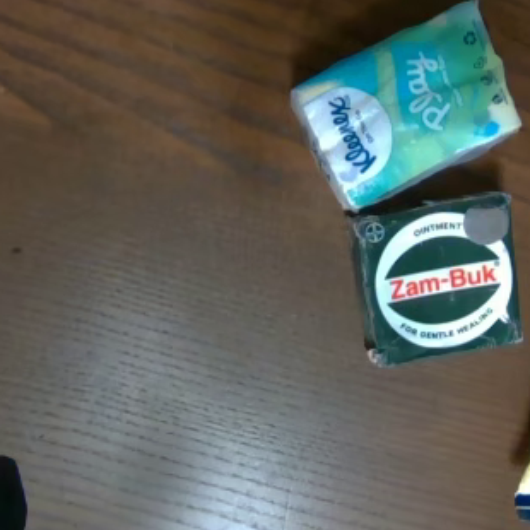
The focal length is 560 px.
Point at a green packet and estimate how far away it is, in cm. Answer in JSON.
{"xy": [406, 108], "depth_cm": 20.3}
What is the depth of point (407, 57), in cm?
20.1
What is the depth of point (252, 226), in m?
0.242
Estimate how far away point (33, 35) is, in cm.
22.4
